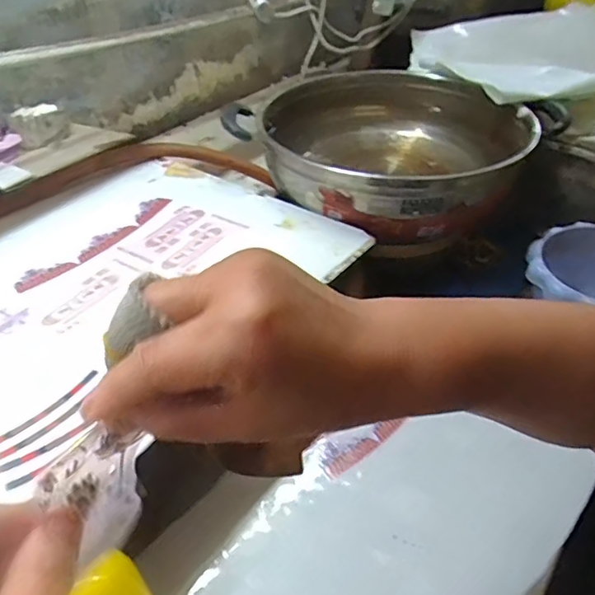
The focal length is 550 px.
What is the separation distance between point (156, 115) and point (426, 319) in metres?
1.00

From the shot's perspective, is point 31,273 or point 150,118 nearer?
point 31,273

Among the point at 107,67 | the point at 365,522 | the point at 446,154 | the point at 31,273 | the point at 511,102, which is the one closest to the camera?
the point at 365,522

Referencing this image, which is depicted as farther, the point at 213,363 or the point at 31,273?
the point at 31,273

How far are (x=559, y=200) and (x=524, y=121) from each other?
0.568ft

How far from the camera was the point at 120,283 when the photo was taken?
55.2 centimetres

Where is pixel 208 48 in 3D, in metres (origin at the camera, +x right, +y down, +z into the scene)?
(-0.184, -0.519, 1.145)

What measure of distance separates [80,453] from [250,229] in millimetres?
419

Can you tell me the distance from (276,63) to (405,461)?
1.15 metres

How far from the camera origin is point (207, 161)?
2.558ft

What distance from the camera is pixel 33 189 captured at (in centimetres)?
68.6

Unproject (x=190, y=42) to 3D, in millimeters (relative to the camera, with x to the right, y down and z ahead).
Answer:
(-213, -510, 1099)

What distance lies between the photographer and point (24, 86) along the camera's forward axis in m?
0.88

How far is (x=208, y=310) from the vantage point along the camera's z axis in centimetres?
20.5

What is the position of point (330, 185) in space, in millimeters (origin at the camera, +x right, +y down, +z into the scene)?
(36, -121, 596)

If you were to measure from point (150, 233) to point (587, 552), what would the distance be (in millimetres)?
664

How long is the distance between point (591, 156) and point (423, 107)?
0.24m

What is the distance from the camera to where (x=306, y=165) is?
23.73 inches

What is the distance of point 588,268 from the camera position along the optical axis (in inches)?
25.91

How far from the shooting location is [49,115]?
808mm

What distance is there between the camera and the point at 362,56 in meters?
1.22

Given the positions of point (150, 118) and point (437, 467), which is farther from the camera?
point (150, 118)

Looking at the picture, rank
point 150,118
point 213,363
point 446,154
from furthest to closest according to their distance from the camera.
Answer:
point 150,118, point 446,154, point 213,363
